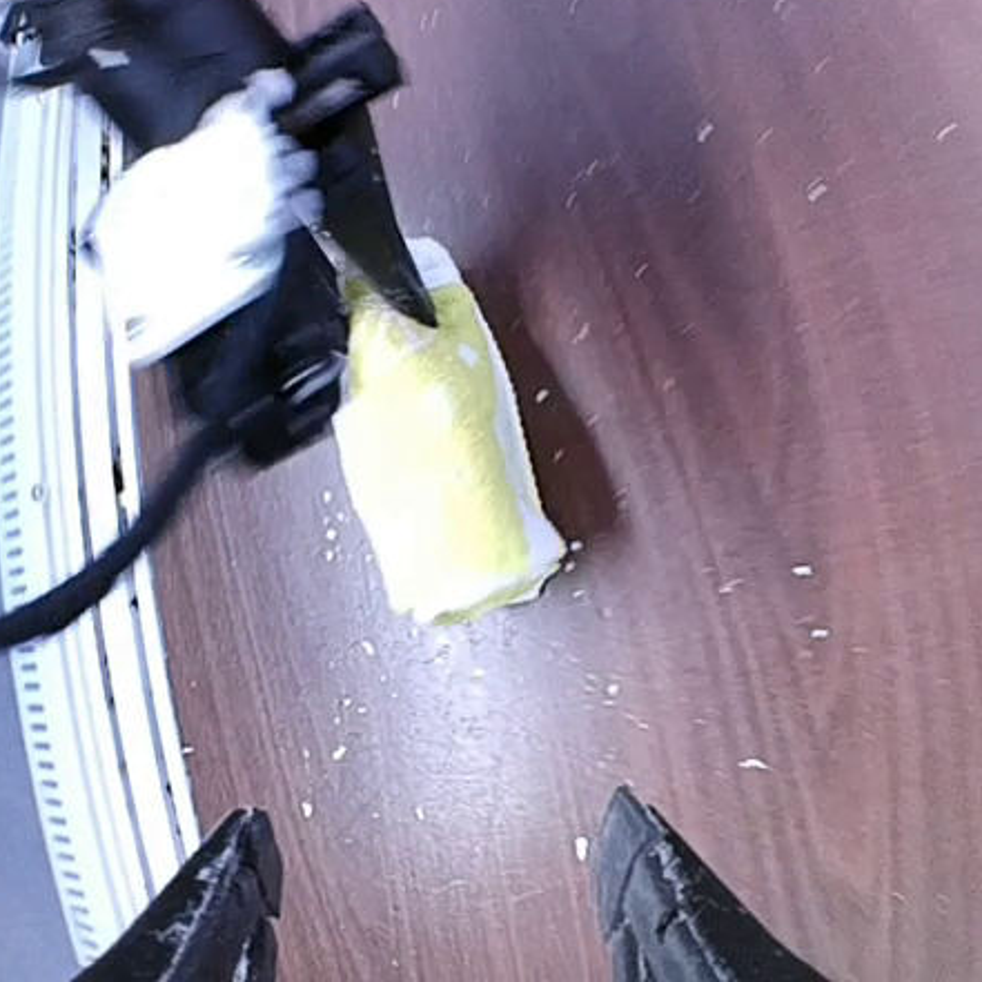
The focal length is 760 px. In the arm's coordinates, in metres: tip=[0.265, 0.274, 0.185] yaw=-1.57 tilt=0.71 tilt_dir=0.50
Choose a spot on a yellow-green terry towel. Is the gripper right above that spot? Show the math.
Yellow-green terry towel: at (439, 470)
Where the gripper would land: (624, 686)
Gap right in the image: about -0.043 m
Gap up in the image: about 0.071 m
Image right, in the arm's axes = (cos(yaw), sin(yaw)) = (cos(-1.57), sin(-1.57)) = (0.001, -1.000)
Image up, in the arm's axes = (-sin(yaw), cos(yaw)) = (1.000, 0.001)
Move = gap right * image right + gap up * image up = -0.043 * (0.001, -1.000) + 0.071 * (1.000, 0.001) = (0.071, 0.043) m
Goal = tip + move = (0.265, 0.274) + (0.071, 0.043) = (0.336, 0.317) m
Distance to move = sqrt(0.071^2 + 0.043^2) = 0.083 m
Lined up (within 0.02 m)? 0.083 >= 0.02, so no
